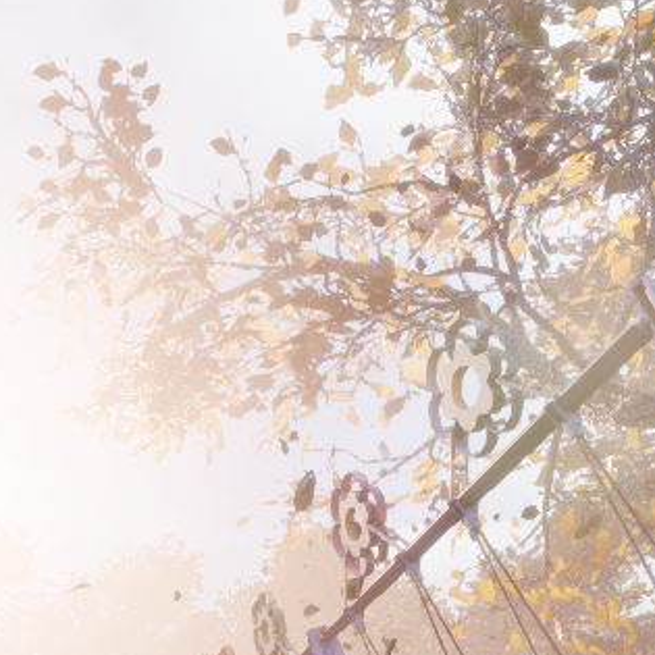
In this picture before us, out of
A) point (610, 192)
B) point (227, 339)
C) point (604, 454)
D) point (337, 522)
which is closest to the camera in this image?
point (337, 522)

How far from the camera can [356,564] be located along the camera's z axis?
7492 mm

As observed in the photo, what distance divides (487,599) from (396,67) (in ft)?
61.4

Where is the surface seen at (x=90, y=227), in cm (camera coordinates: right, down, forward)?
(-715, -282, 2008)

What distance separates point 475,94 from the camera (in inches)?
587

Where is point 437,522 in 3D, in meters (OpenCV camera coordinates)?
(1.00, 1.83, 5.99)

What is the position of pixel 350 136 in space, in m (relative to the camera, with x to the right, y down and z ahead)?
(0.59, -5.54, 21.19)

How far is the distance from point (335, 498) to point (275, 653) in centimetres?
331

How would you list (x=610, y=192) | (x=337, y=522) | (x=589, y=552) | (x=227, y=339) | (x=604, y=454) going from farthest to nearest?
1. (x=589, y=552)
2. (x=604, y=454)
3. (x=227, y=339)
4. (x=610, y=192)
5. (x=337, y=522)

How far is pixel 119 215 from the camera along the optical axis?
20.1m

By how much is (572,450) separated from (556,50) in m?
24.2

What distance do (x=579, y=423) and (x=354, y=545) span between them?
3.46 m

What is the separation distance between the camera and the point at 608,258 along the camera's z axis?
23322 millimetres

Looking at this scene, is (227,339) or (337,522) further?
(227,339)

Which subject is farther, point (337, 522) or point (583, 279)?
point (583, 279)

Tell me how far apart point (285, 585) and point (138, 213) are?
4525 centimetres

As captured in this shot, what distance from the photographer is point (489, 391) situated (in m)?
5.50

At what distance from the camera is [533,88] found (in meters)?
15.0

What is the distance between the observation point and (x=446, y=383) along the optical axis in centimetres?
602

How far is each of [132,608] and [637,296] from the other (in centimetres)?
7427

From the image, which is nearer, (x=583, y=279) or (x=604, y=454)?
(x=604, y=454)

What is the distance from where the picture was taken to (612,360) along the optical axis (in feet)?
14.7

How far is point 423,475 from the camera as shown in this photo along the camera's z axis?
84.2 feet
